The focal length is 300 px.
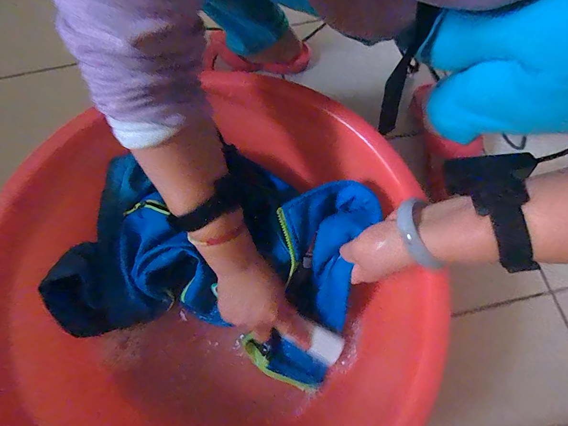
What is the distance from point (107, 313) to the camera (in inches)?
16.66

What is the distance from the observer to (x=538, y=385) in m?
0.448

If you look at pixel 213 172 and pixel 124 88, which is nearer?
pixel 124 88

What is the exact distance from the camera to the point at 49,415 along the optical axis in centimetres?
35.4

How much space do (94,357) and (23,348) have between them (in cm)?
7.8

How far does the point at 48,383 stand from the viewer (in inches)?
14.33

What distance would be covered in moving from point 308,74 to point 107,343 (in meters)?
0.565

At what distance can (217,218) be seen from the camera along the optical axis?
0.998 feet

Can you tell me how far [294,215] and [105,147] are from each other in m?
0.261

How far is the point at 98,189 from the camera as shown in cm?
41.7

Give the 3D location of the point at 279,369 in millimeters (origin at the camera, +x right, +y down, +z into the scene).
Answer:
(-5, 211, 409)

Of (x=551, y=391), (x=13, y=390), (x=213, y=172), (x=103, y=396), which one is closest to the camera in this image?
(x=213, y=172)

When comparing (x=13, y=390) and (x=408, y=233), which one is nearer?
(x=408, y=233)

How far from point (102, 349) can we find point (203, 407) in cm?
15.8

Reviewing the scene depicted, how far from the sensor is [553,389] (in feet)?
1.416

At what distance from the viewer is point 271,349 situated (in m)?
0.421

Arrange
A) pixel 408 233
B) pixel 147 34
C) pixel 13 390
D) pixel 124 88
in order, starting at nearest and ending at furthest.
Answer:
pixel 147 34
pixel 124 88
pixel 408 233
pixel 13 390

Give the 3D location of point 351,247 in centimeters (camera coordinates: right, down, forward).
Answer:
(7.1, 3.6, 31.9)

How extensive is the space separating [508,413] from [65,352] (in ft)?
2.044

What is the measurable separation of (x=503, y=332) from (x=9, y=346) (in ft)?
2.431

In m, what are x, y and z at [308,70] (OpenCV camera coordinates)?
(0.047, -0.279, 0.596)

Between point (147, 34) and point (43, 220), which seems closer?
point (147, 34)

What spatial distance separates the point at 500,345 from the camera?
20.97 inches
